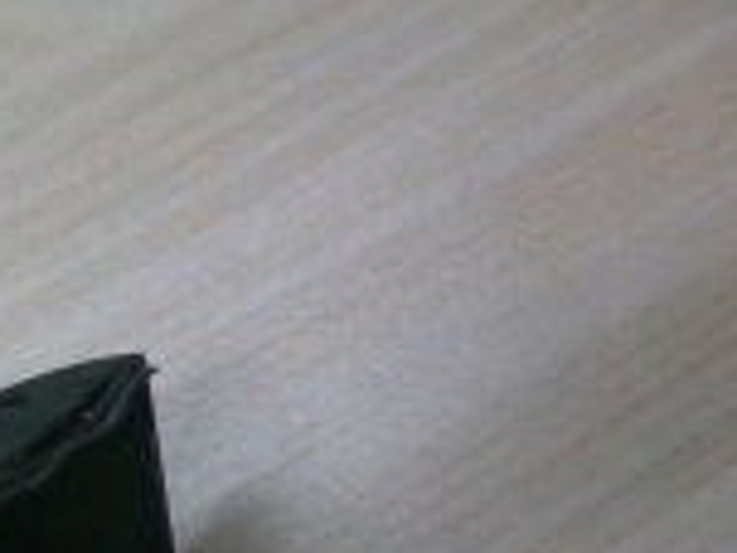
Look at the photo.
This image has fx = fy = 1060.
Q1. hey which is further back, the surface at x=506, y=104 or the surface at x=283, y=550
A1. The surface at x=506, y=104

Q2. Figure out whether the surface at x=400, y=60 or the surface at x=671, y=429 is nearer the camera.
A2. The surface at x=671, y=429

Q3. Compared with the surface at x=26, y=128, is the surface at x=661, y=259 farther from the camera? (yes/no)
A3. No

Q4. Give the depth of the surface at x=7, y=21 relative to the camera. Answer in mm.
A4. 143 mm

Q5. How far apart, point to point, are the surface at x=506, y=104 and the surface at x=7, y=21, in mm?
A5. 64 mm

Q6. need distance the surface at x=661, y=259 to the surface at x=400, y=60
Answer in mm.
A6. 41 mm

